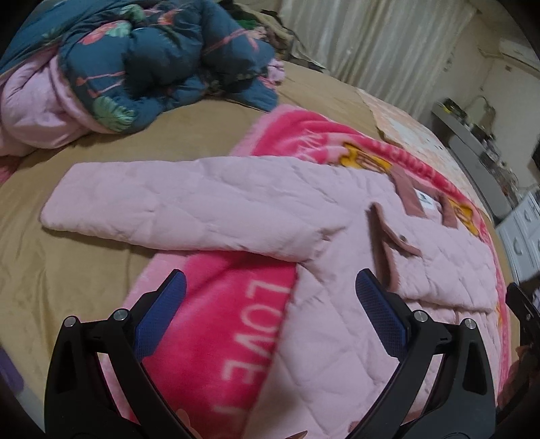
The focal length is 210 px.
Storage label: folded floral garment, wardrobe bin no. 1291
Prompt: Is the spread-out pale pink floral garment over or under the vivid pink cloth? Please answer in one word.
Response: Over

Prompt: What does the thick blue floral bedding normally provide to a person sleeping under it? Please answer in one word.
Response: Warmth

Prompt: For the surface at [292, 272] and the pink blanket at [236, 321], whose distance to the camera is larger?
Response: the surface at [292, 272]

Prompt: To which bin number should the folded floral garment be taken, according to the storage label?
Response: The folded floral garment should be taken to bin no. 1291.

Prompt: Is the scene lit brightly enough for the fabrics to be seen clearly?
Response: Yes, the scene is bright enough for the fabrics to be seen clearly.

